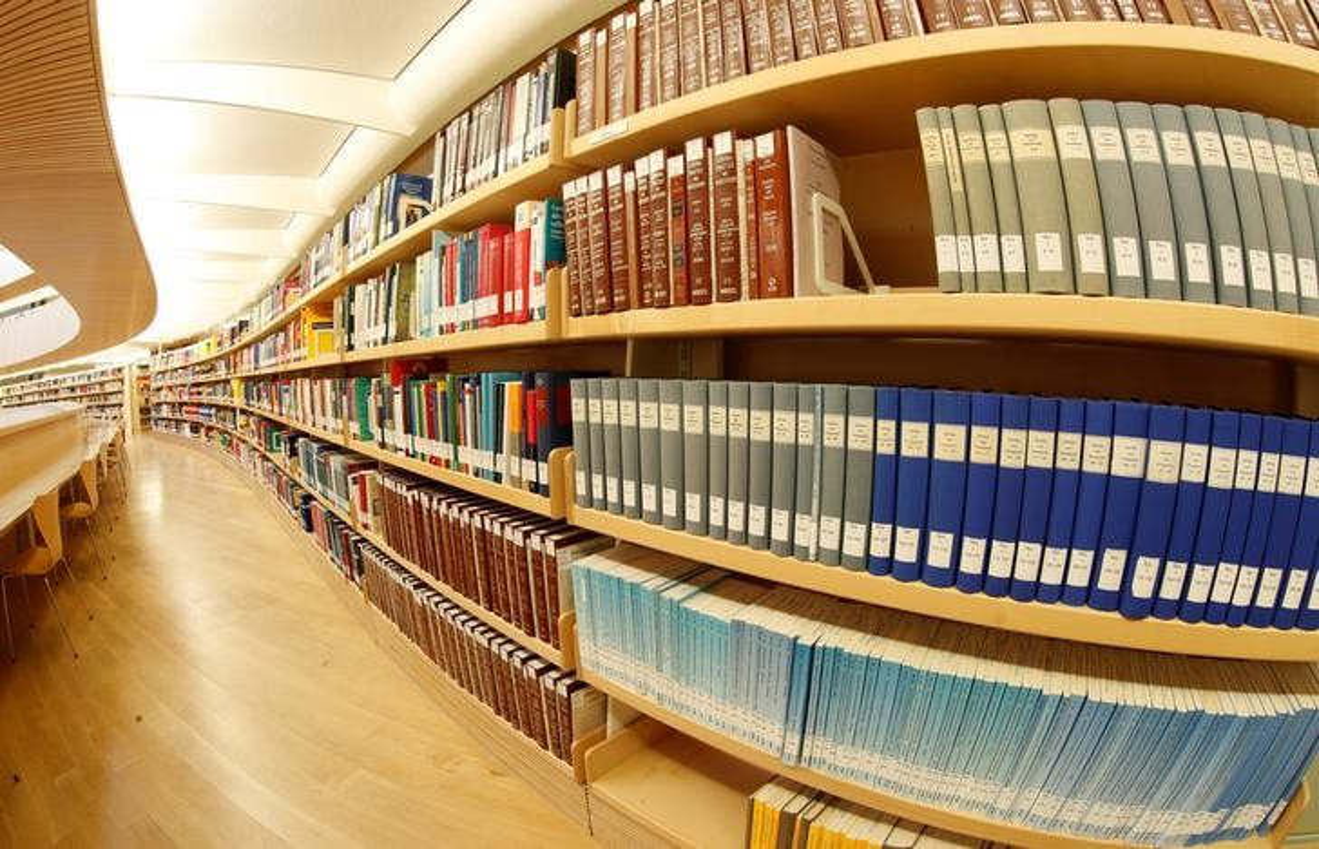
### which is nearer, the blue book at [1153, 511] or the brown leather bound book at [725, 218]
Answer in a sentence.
Depth-wise, of the blue book at [1153, 511] and the brown leather bound book at [725, 218], the nearer is the blue book.

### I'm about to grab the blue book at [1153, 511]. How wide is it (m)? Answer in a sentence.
The width of the blue book at [1153, 511] is 0.040 metres.

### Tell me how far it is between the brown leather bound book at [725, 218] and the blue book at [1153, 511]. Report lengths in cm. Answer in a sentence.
The vector from the brown leather bound book at [725, 218] to the blue book at [1153, 511] has a length of 71.8 centimetres.

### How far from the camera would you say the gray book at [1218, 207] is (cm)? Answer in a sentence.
Looking through the camera, the gray book at [1218, 207] is about 75.5 centimetres away.

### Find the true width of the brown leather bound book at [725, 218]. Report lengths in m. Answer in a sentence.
The brown leather bound book at [725, 218] is approximately 0.039 metres in width.

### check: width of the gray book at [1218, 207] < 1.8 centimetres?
No.

